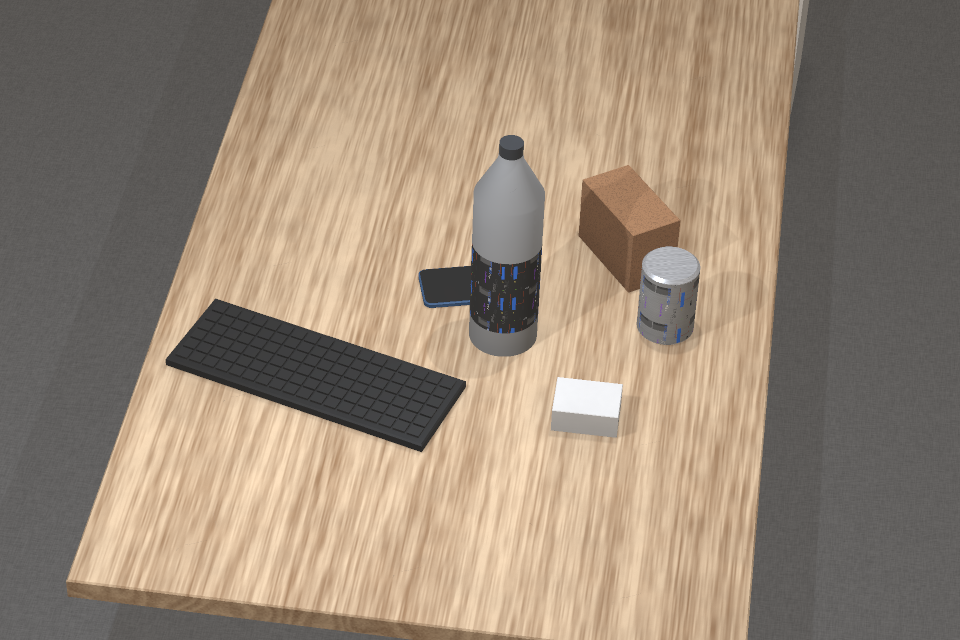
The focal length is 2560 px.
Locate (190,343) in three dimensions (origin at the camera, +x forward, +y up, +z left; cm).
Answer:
(324.9, -3.0, 36.7)

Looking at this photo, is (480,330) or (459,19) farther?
(459,19)

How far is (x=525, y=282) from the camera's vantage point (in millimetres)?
3198

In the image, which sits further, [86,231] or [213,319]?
[86,231]

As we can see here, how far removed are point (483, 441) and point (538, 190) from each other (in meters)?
0.316

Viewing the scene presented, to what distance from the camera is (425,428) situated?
10.334 ft

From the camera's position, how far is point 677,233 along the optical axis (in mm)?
3346

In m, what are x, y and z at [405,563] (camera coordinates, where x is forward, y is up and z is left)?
(2.999, -0.285, 0.087)

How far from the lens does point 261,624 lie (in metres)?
3.725

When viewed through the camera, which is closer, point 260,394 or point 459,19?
point 260,394

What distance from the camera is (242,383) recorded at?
3.201 m

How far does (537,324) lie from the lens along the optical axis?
10.787ft

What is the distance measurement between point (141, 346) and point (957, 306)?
1359 mm

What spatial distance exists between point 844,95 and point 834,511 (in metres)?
1.079

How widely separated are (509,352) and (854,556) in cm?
85.2

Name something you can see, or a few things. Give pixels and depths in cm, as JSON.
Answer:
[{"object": "keyboard", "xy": [317, 374], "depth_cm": 321.3}, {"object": "bottle", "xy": [506, 254], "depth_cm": 315.9}]

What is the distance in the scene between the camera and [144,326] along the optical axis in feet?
13.784

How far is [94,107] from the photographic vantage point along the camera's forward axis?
464.1 centimetres
